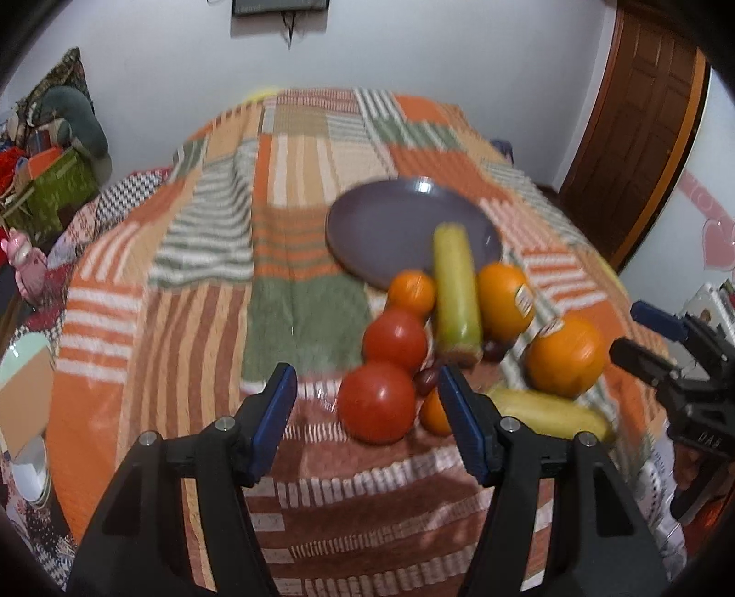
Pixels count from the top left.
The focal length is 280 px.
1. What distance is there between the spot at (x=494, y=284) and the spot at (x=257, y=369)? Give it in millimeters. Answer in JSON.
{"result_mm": 184}
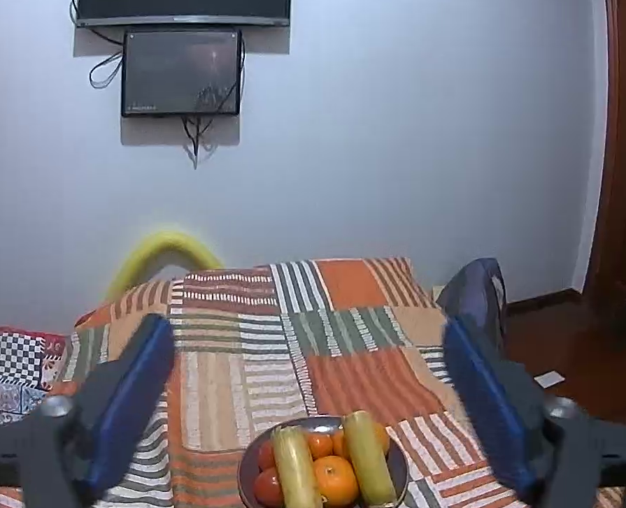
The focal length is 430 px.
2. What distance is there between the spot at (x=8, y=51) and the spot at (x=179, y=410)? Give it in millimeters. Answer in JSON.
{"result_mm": 1358}
